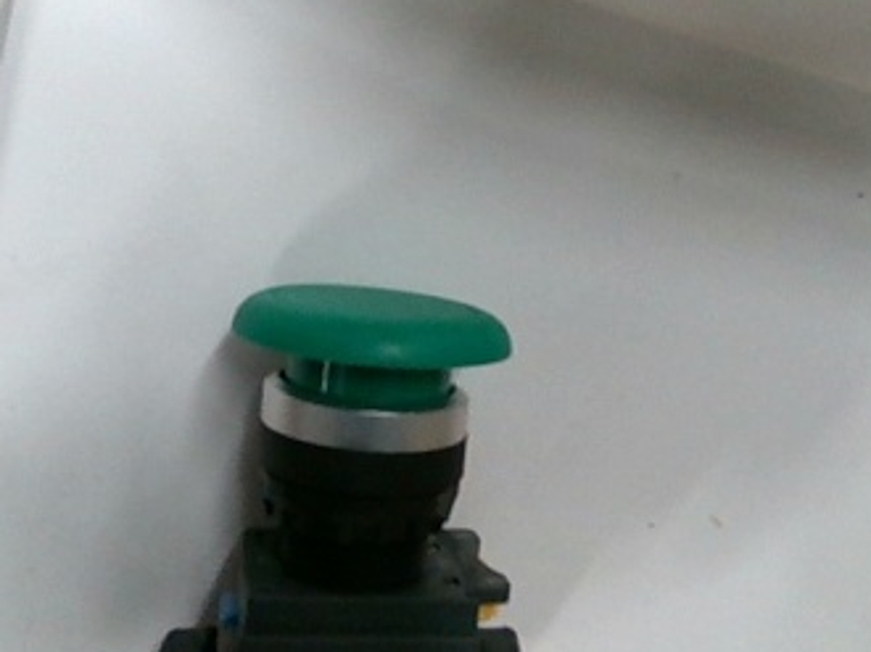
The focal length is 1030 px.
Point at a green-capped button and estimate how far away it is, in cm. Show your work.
Position in the image: (362, 344)
Edges: (265, 347), (510, 347)
Size in pixels = 510 − 265 = 245 px
Real size ≈ 3.3 cm
Distance from the camera = focal length × real size / size in pixels = 1030 × 3.3 / 245 = 13.9 cm
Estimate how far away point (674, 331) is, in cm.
18.1
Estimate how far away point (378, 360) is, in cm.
13.0
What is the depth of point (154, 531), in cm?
16.3
